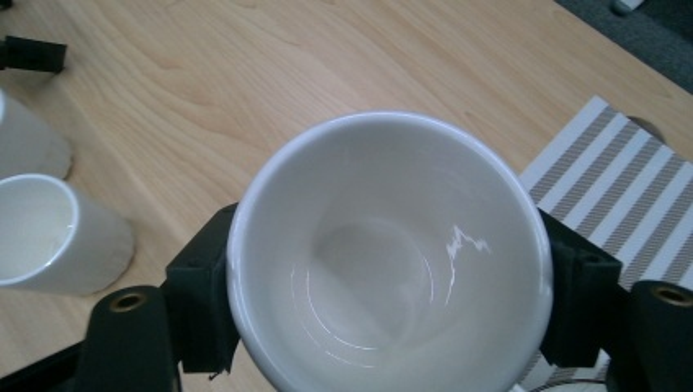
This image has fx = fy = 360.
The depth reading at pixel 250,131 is 29 centimeters.
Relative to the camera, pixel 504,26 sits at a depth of 36 centimeters.
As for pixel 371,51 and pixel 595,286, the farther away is pixel 371,51.
